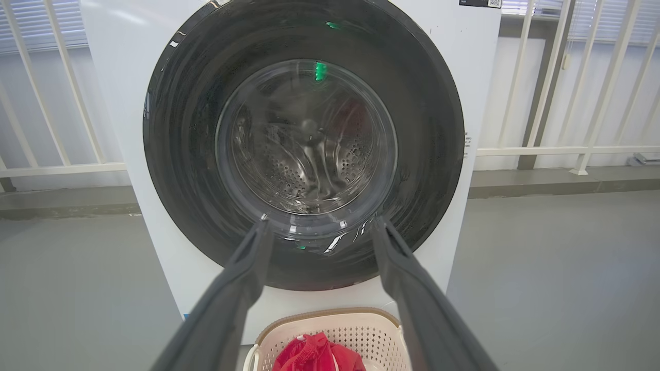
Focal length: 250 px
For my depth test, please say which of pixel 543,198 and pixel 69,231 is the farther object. pixel 543,198
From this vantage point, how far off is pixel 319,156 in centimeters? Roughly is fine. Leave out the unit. 44
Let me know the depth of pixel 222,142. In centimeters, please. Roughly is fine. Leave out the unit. 40
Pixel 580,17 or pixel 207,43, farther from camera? pixel 580,17
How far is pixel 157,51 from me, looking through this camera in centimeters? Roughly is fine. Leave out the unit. 33
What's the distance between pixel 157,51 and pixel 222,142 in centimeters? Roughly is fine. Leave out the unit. 15
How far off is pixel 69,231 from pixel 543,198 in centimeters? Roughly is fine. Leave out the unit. 227
